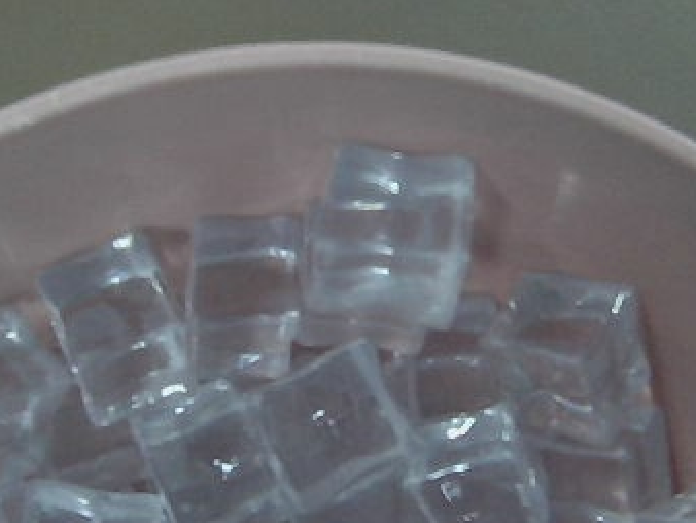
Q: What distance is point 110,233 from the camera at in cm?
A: ~15.2 centimeters.
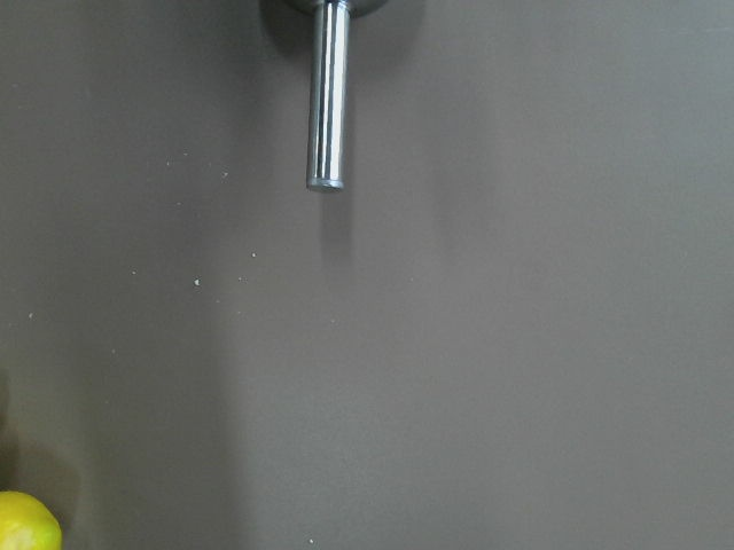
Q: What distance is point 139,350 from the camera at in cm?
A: ~31.4 centimeters.
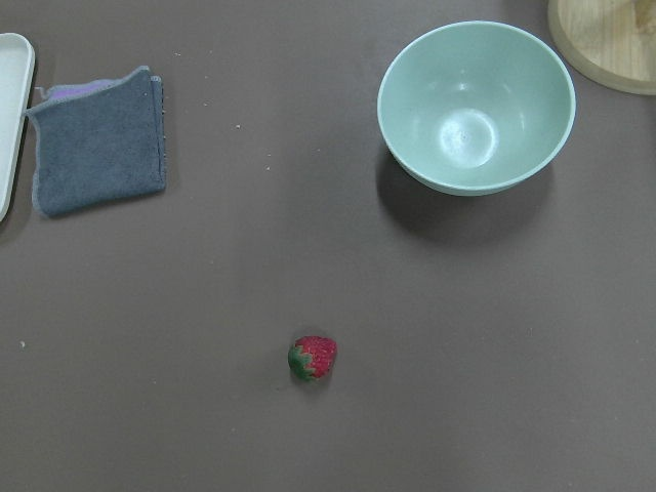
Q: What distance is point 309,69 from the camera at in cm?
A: ~42.8 centimeters.
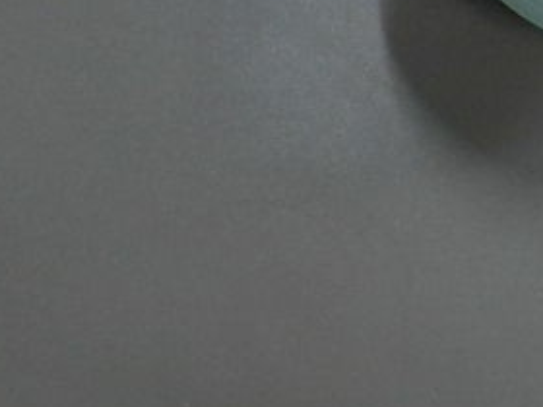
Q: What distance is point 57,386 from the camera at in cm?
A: ~25.0 centimeters.
